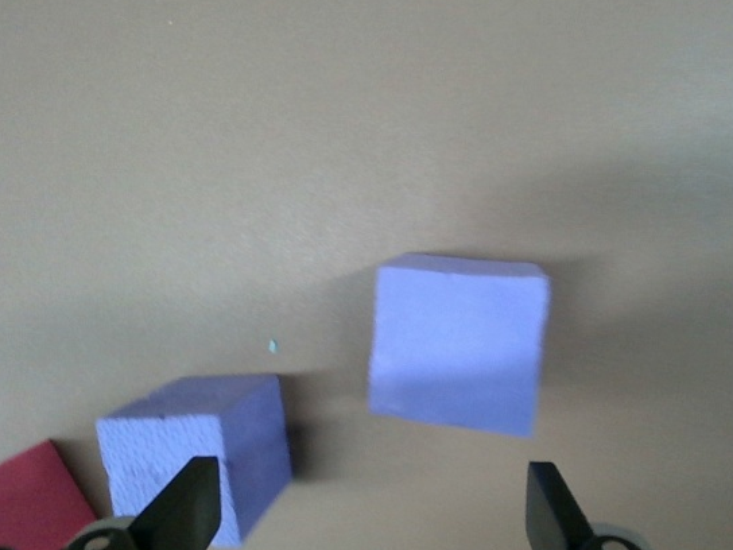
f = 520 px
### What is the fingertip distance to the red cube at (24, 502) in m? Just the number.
0.219

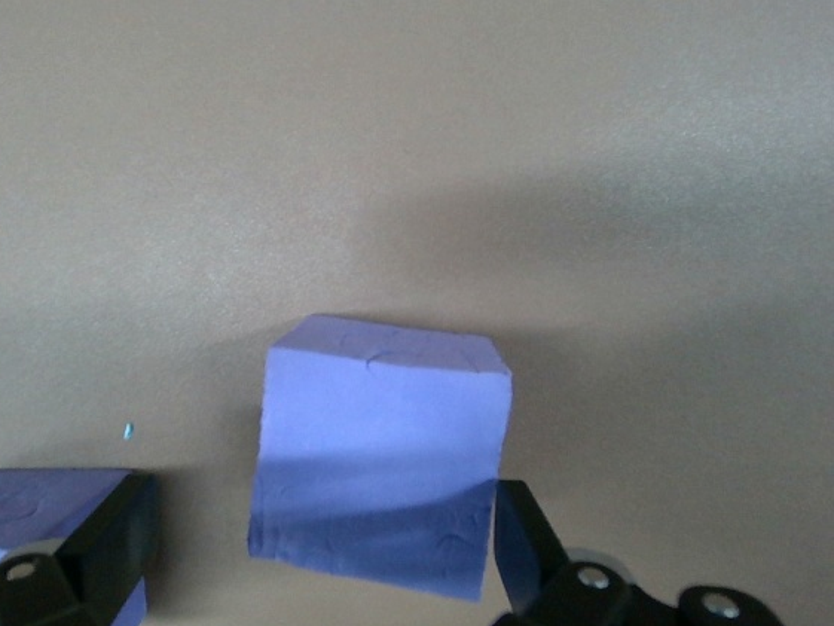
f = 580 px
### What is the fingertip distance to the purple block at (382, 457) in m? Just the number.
0.034

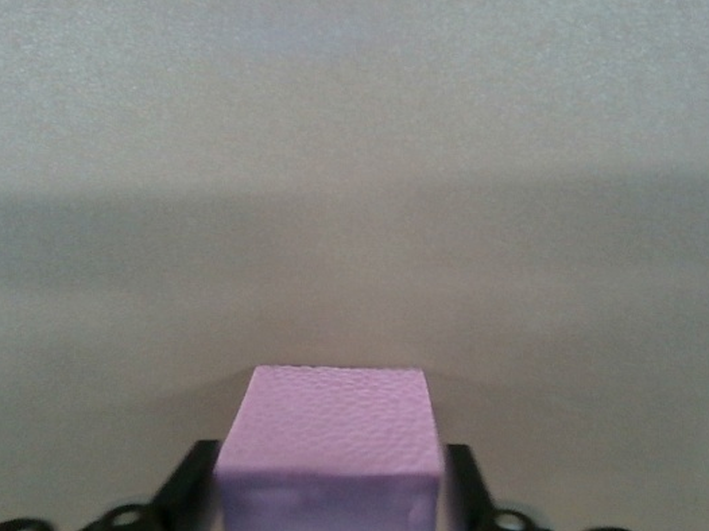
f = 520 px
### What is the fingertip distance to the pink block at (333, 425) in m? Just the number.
0.027

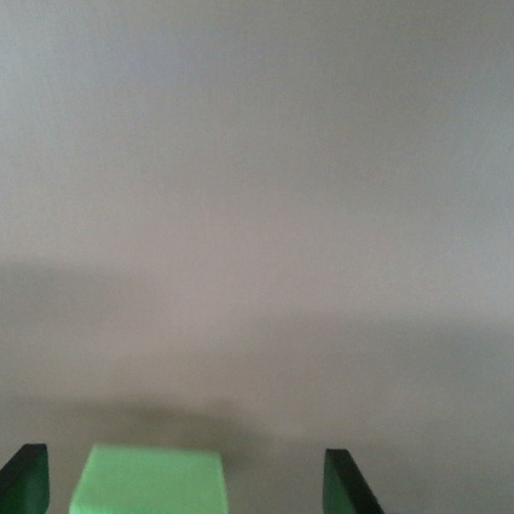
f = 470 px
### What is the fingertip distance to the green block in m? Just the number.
0.018

